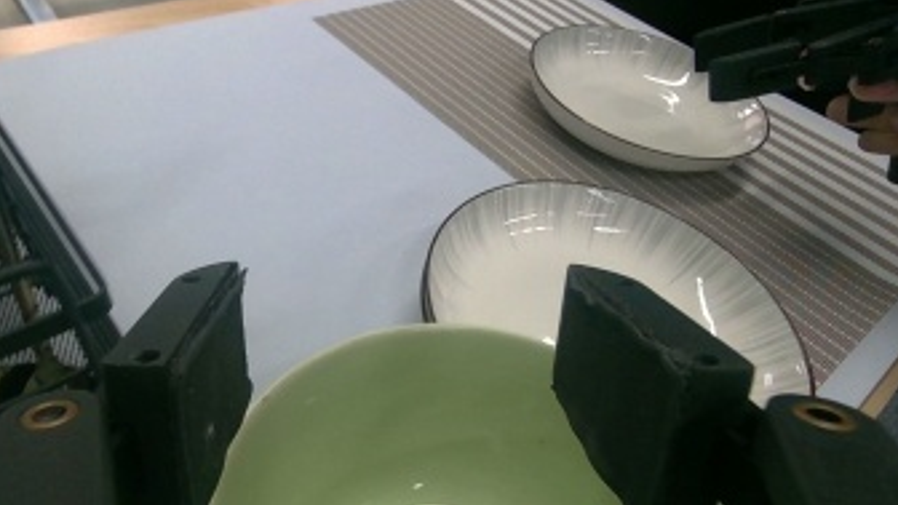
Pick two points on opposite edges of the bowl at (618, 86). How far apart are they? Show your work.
Real size ~ 17.4 cm
Edges: (532, 62), (766, 139)
Apparent size = sqrt((766 - 532)**2 + (139 - 62)**2) = 246 px
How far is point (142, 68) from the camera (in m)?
0.414
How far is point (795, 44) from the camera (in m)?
0.297
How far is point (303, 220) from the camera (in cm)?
33.7
